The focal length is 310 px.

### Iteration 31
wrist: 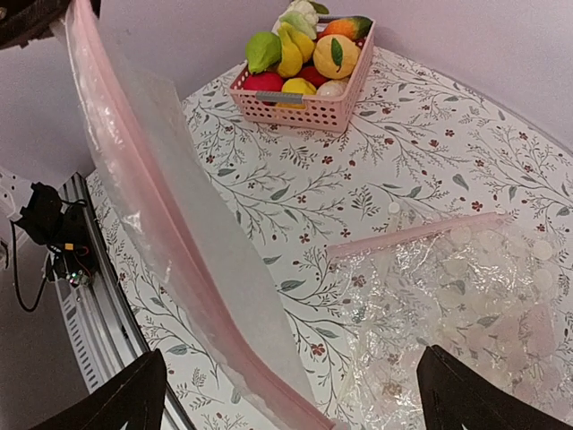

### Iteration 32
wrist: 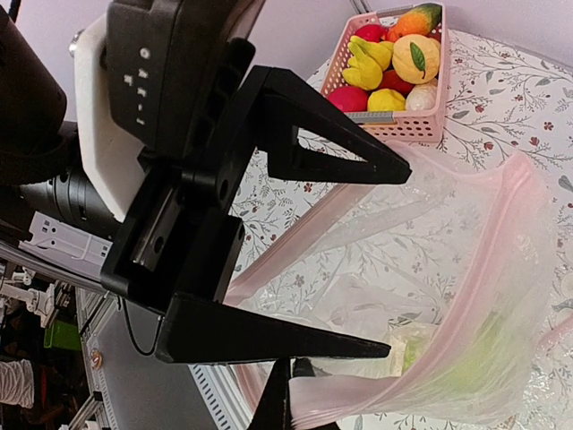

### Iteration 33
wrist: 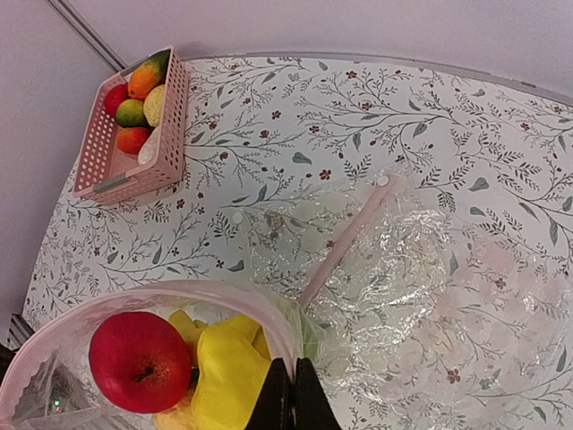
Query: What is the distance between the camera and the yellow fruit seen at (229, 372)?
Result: 16.1 centimetres
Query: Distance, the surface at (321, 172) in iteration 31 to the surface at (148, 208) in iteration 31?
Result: 38.1 centimetres
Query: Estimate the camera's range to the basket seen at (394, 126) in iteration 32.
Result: 42.0 centimetres
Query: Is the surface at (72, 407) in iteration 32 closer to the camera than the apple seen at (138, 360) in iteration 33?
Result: no
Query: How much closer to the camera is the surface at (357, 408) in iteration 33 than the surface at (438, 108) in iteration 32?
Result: 4.7 centimetres
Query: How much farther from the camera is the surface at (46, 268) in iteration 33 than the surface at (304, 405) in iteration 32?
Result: 46.8 centimetres
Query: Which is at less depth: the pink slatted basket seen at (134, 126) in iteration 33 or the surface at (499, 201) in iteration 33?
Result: the surface at (499, 201) in iteration 33
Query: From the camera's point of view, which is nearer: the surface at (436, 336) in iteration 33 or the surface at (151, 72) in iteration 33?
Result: the surface at (436, 336) in iteration 33
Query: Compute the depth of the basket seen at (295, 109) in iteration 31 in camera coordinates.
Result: 47.2 centimetres
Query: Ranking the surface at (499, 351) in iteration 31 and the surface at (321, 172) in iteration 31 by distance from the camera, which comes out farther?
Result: the surface at (321, 172) in iteration 31
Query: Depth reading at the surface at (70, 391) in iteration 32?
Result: 207.6 centimetres
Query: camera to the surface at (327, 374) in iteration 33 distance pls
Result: 33.2 centimetres
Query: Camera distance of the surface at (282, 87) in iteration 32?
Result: 12.7 centimetres
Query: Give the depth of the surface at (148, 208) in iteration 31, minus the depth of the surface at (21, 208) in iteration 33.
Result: -44.7 centimetres
